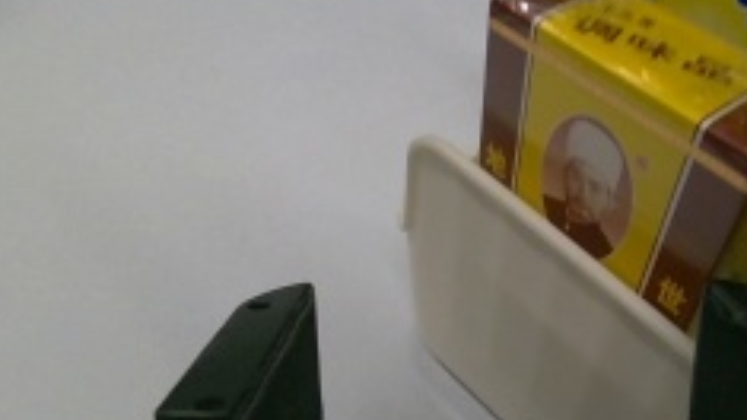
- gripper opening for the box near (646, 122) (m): 0.057
